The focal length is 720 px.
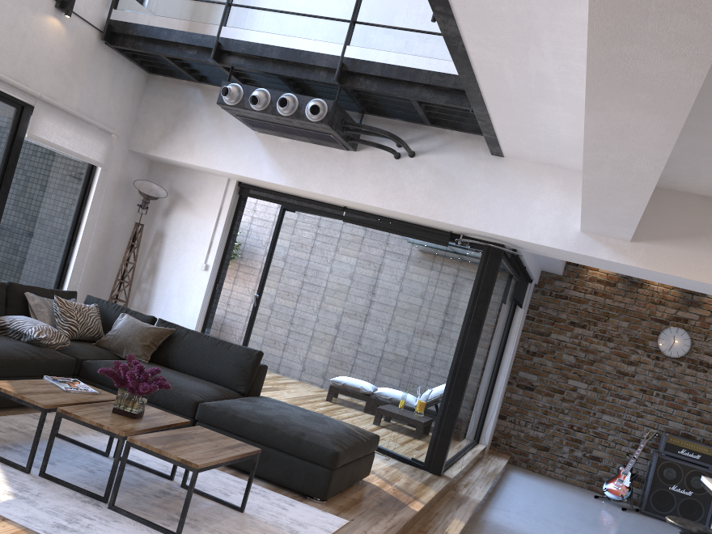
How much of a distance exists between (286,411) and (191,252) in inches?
98.9

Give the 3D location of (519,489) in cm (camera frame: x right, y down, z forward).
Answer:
(172, 233, 749)

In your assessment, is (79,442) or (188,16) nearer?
(79,442)

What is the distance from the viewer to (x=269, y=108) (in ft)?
18.4

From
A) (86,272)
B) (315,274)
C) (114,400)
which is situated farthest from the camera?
(315,274)

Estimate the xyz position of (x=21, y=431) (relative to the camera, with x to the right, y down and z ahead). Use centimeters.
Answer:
(-193, 95, 408)

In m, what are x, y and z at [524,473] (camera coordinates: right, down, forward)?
(2.01, 2.46, 8.53)

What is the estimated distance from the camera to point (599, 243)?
5.45 metres

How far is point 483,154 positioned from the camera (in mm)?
5796

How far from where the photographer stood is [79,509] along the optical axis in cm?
320

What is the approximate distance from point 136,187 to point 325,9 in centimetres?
248

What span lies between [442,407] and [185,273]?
2747 mm

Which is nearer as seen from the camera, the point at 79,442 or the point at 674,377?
the point at 79,442

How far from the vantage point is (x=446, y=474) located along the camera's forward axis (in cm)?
623

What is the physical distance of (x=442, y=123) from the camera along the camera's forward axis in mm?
5876

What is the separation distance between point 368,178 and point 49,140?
2633 millimetres

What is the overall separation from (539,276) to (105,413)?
21.1ft

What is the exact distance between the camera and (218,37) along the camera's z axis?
574cm

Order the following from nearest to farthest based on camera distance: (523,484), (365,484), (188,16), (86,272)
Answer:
(365,484)
(188,16)
(86,272)
(523,484)

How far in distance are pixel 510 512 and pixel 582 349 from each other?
304cm

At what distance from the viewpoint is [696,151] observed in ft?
14.4

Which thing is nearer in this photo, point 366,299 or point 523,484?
point 366,299

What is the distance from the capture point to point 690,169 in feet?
15.6
